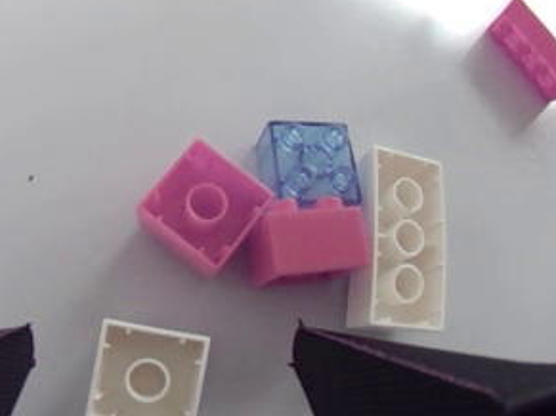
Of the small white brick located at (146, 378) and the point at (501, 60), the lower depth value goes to the small white brick located at (146, 378).
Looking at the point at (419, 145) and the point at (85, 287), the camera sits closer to the point at (85, 287).
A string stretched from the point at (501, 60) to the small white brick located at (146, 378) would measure 26 centimetres.
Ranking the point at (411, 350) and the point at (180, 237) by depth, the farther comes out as the point at (180, 237).
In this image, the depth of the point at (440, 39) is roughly 22 centimetres.
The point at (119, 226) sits 14 centimetres from the camera.
